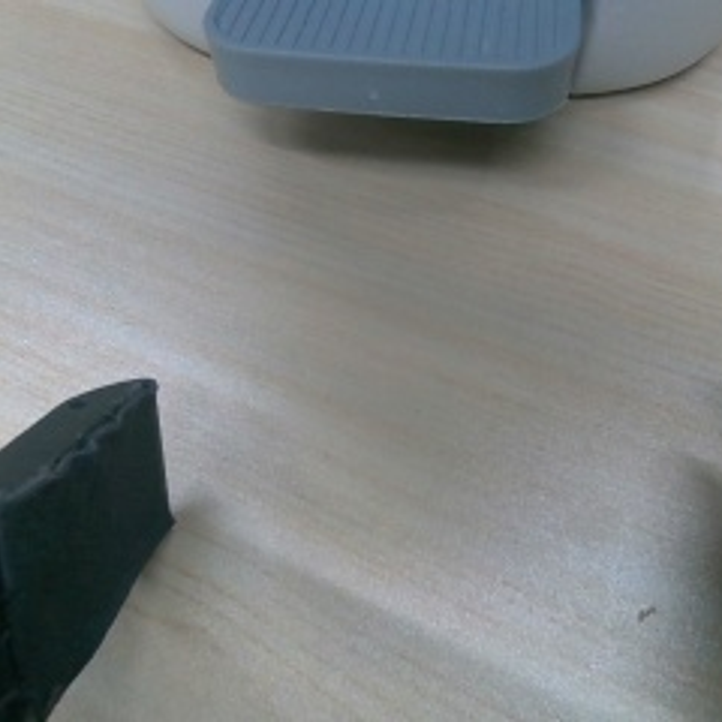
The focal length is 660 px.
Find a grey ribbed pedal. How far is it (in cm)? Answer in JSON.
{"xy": [413, 58], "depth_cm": 11.0}
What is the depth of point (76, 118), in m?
0.151
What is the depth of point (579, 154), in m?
0.142
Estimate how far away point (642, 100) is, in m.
0.152
